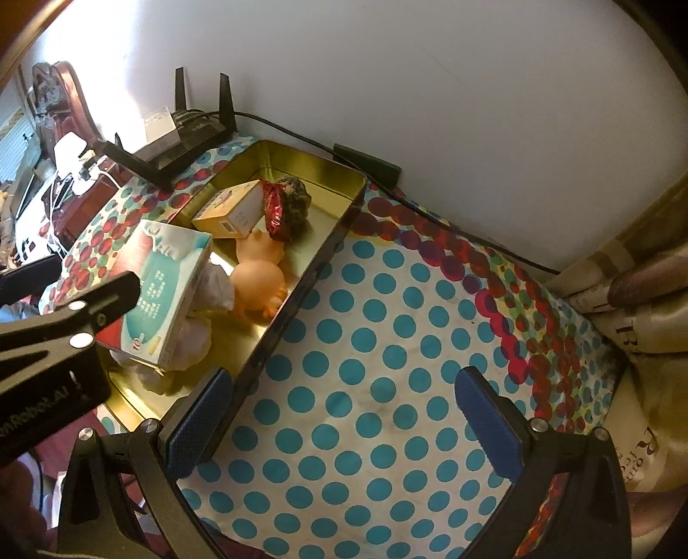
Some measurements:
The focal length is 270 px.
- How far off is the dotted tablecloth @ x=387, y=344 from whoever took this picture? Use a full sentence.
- The dotted tablecloth @ x=387, y=344 lies at roughly 25.0 centimetres from the camera.
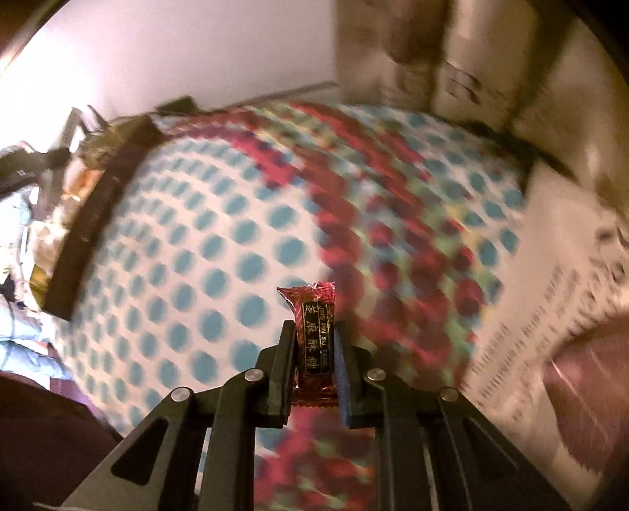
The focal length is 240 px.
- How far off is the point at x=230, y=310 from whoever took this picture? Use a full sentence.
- The point at x=230, y=310 lies at roughly 17.5 centimetres from the camera.
